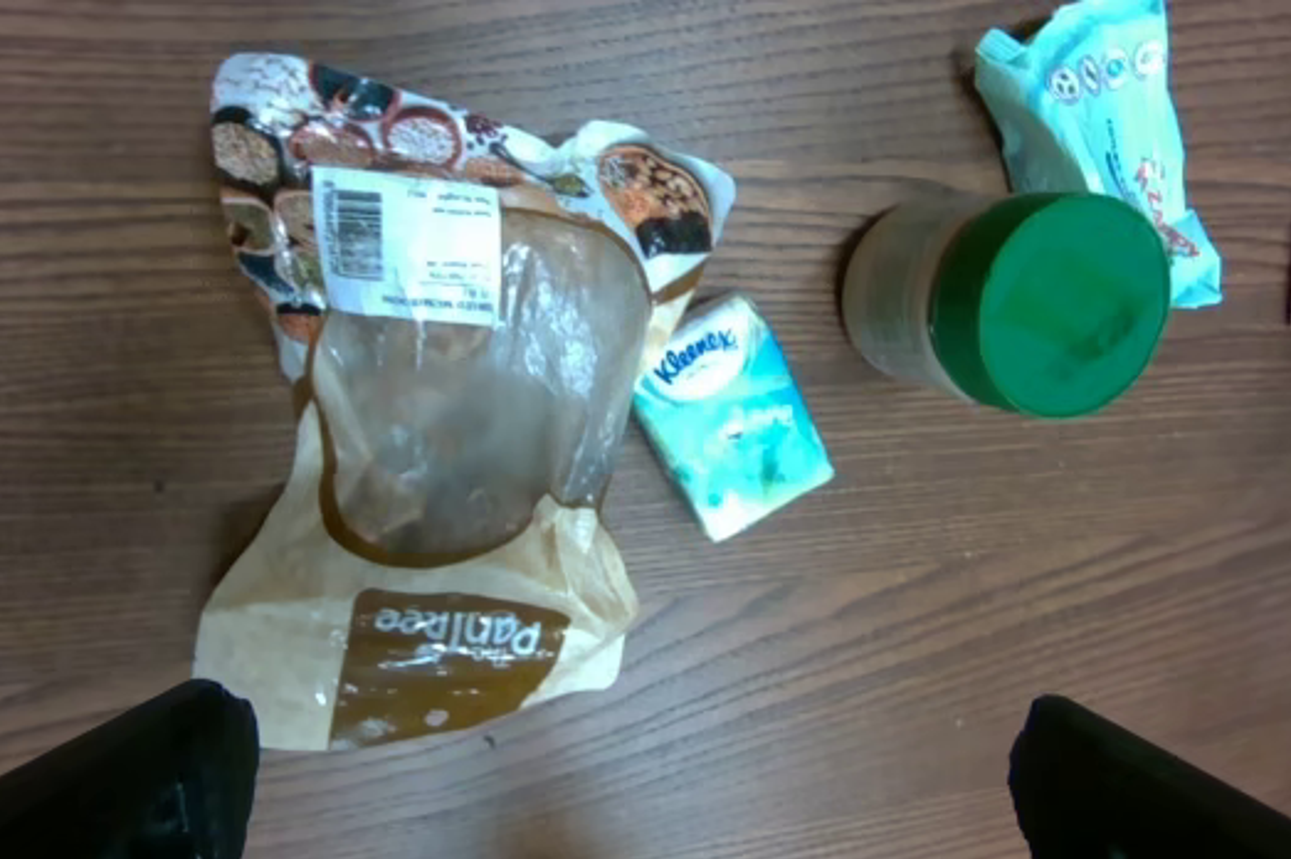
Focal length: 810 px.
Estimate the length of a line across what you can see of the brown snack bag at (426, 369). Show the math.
Physical span ≈ 20.7 cm
Edge pixels: (349, 747), (478, 116)
Span in the image = sqrt((478 - 349)^2 + (747 - 116)^2) = 644 px
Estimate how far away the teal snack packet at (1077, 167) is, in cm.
28.1
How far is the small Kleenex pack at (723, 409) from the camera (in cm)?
28.8
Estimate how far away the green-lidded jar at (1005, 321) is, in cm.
23.9
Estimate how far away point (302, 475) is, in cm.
27.0
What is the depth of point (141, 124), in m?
0.240
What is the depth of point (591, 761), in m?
0.331
